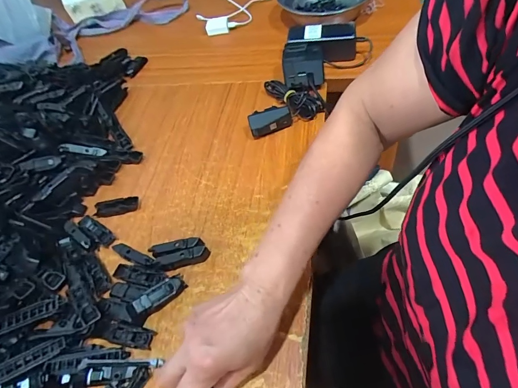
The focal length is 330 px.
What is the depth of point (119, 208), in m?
0.473
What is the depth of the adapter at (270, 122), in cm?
53.5
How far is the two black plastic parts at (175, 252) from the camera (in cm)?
42.3
